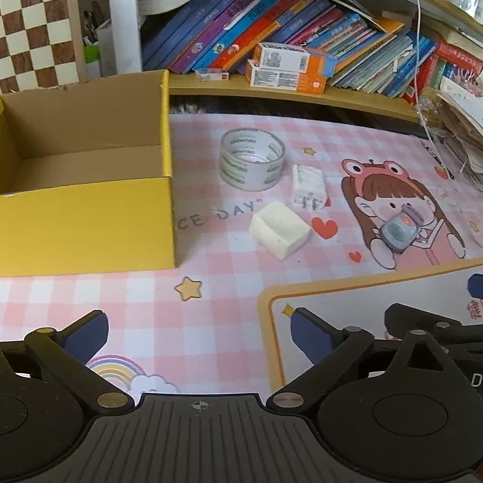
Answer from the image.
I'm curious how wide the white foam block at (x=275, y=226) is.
That'd be about 57 mm.
